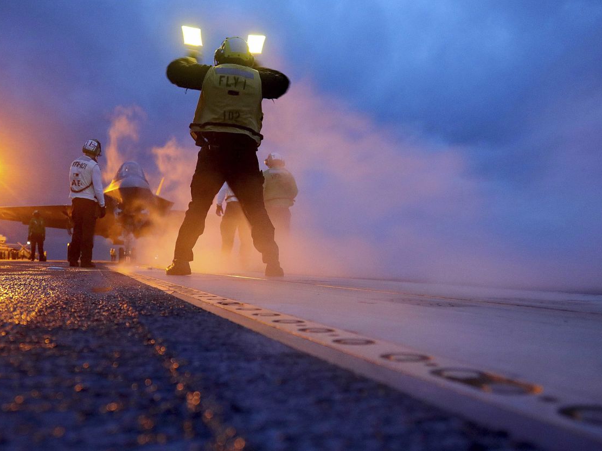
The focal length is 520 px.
<question>Now determine: the point at x=87, y=189 or the crouching deck crewman, which is farther from the camera?</question>
<answer>The point at x=87, y=189</answer>
<question>What's the length of the vector from the dark trousers @ x=242, y=184 to the crouching deck crewman @ x=228, y=145? A rough figure will do. Say it as you would aloud.</question>
<answer>Thirty-four centimetres</answer>
<question>Camera-to-dark trousers @ x=242, y=184 range? A rough figure will do. Say it as you would aloud.</question>
<answer>Four hundred thirteen centimetres</answer>
<question>How far is the point at x=233, y=98 from the point at x=87, y=189? A rough figure will do. Say it as you would aloud.</question>
<answer>Two hundred seventy-nine centimetres</answer>
